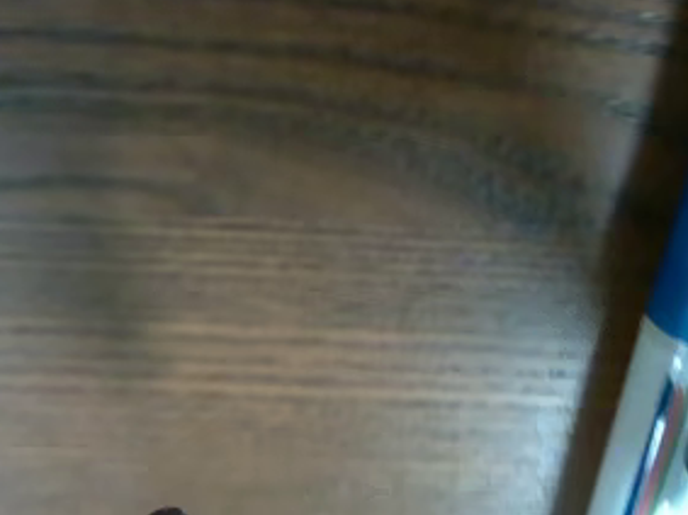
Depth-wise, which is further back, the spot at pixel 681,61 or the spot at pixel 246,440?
The spot at pixel 246,440.

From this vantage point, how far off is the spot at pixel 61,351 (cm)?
About 11.6 cm.

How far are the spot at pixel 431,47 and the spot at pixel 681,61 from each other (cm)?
About 3.0 cm.

